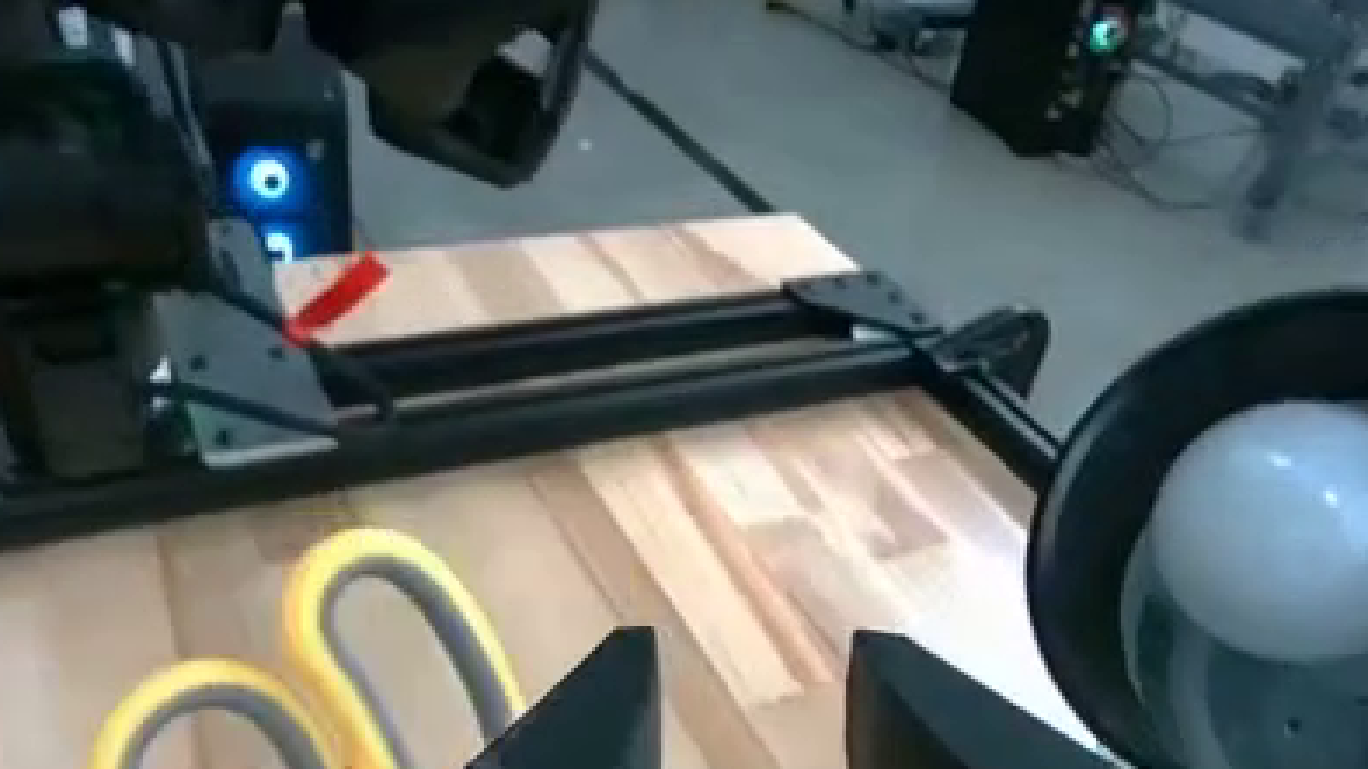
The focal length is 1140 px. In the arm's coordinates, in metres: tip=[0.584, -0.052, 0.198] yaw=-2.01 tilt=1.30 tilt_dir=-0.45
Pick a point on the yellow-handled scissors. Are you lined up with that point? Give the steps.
Yellow-handled scissors: pixel (328, 728)
Going straight down, the gripper lands: below the image
Offset right in the image: about -0.062 m
Offset up in the image: about 0.050 m
Image right, in the arm's axes = (cos(yaw), sin(yaw)) = (cos(-2.01), sin(-2.01)) = (-0.425, -0.905)
Image up, in the arm's axes = (-sin(yaw), cos(yaw)) = (0.905, -0.425)
Move = offset right * image right + offset up * image up = -0.062 * (-0.425, -0.905) + 0.050 * (0.905, -0.425) = (0.072, 0.035) m
Target = tip + move = (0.584, -0.052) + (0.072, 0.035) = (0.656, -0.017) m
Distance to move = sqrt(0.072^2 + 0.035^2) = 0.080 m
Lined up (within 0.02 m)? 0.080 >= 0.02, so no
